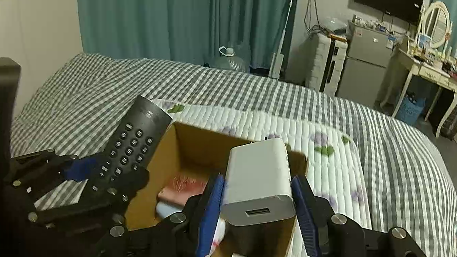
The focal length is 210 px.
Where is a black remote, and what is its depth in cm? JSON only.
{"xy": [131, 146], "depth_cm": 15.5}
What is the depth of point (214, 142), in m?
0.33
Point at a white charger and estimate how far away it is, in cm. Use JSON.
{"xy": [257, 195], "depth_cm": 10.1}
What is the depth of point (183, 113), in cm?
49.6
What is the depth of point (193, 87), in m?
0.58
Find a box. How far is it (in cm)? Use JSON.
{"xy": [197, 153], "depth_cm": 36.5}
